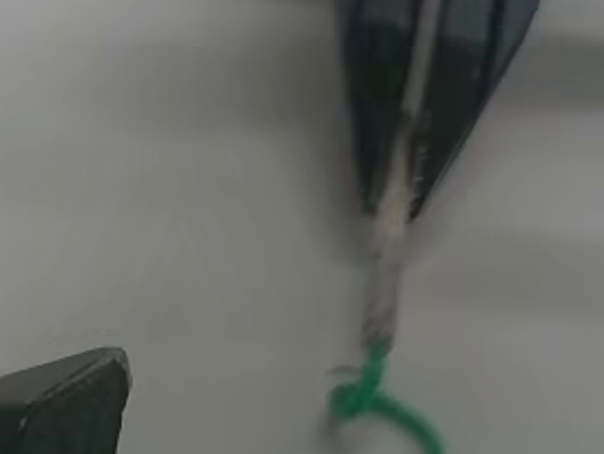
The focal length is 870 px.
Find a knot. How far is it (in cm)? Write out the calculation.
Location: (352, 399)
Edge pixels: (335, 418), (384, 363)
Size in pixels = sqrt((384 - 335)^2 + (418 - 363)^2) = 74 px
True size: about 1.2 cm
Distance = focal length * true size / size in pixels = 870 * 1.2 / 74 = 14.1 cm
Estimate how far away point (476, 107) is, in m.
0.148
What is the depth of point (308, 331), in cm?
14.6
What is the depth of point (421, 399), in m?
0.139
